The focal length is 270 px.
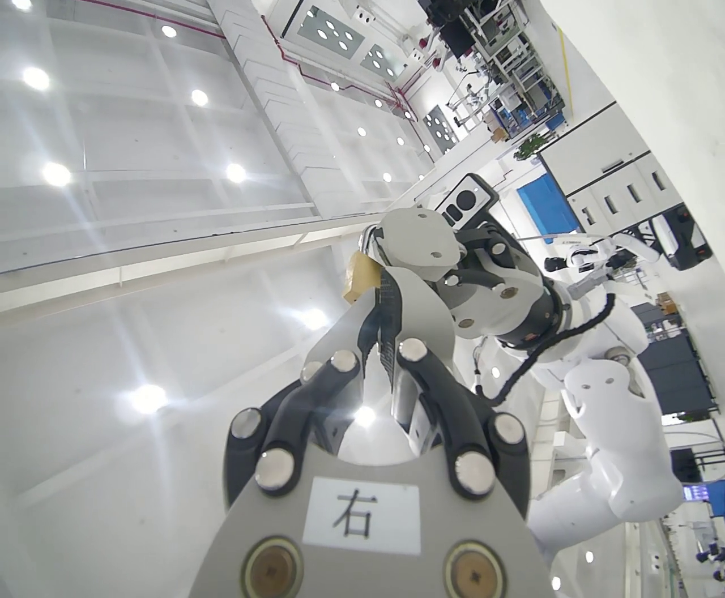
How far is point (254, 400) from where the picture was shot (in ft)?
8.38

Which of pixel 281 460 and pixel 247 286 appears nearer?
pixel 281 460

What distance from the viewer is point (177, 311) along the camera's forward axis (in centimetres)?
253.5

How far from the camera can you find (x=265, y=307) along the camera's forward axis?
3.08 meters

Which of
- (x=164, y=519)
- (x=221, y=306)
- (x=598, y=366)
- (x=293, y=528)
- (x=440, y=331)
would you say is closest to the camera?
(x=293, y=528)

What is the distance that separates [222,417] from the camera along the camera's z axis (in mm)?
2344

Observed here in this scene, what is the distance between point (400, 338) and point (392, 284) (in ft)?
0.10

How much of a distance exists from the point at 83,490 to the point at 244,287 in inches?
81.31

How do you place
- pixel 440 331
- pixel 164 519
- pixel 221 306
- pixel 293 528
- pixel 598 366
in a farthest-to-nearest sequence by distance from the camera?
1. pixel 221 306
2. pixel 164 519
3. pixel 598 366
4. pixel 440 331
5. pixel 293 528

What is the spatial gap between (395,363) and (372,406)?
11.411 ft

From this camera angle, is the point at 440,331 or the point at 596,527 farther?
the point at 596,527

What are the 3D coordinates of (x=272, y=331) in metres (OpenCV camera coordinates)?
(-0.963, 0.543, 3.019)

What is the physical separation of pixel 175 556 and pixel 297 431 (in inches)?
113.57

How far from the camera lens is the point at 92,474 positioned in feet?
5.49

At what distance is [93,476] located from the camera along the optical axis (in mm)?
1675

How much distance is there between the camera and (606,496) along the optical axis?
304 millimetres

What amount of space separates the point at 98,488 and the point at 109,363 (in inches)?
35.37

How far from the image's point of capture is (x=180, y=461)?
2.05 m

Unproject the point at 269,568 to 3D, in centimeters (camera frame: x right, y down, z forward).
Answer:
(-1.7, 5.6, 4.8)

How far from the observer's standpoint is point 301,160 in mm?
4068

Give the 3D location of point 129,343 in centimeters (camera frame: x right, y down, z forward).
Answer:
(-192.9, 51.4, 217.5)

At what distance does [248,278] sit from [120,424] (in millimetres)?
1728

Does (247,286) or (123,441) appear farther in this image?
(247,286)
